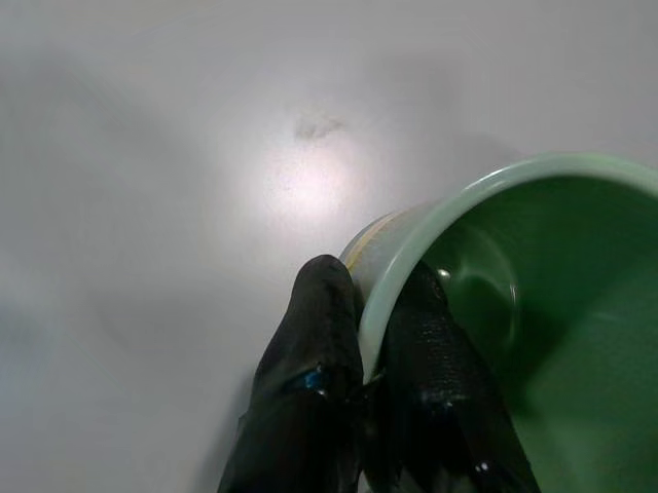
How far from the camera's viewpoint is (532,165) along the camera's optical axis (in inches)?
2.84

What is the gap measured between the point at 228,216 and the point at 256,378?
0.412ft

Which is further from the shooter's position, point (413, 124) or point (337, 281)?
point (413, 124)

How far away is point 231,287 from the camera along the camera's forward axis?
178 mm

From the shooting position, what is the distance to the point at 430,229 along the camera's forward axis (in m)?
0.073

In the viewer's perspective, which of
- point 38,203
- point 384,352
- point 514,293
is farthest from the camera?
point 38,203

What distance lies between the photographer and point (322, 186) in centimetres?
18.9

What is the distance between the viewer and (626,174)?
75mm

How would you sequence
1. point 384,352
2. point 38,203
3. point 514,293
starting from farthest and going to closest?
1. point 38,203
2. point 514,293
3. point 384,352

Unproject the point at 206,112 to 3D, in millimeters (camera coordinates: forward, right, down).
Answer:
(189, -54, -59)

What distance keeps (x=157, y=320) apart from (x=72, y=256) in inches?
1.73

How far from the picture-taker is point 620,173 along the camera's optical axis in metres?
0.075

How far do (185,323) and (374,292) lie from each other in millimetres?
124

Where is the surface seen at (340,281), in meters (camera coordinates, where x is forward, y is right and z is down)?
(0.075, 0.002, 0.007)

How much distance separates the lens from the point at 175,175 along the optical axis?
0.601 ft

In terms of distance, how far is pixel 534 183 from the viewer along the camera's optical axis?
79 mm

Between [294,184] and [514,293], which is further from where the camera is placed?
[294,184]

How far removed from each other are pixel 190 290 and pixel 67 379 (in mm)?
56

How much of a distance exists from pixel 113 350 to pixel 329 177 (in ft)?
0.377

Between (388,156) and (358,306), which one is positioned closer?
(358,306)

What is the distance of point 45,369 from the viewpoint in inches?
6.39

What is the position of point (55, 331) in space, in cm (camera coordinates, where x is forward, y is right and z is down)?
(16.5, -10.7, 3.4)

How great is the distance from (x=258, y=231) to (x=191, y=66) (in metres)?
0.082
